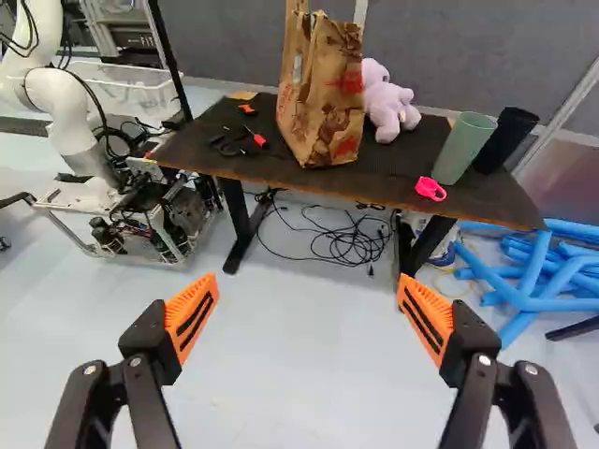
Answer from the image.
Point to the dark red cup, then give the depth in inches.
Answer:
no dark red cup in view
